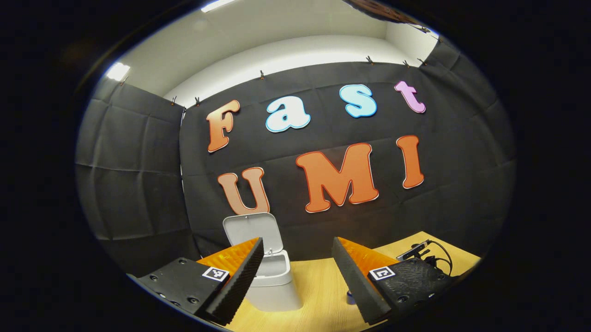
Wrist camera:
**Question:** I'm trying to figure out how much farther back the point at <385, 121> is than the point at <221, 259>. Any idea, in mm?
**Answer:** It's 596 millimetres farther away.

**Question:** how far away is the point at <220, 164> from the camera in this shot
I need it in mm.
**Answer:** 854 millimetres.

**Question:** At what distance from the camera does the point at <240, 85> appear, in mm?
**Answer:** About 951 millimetres from the camera.

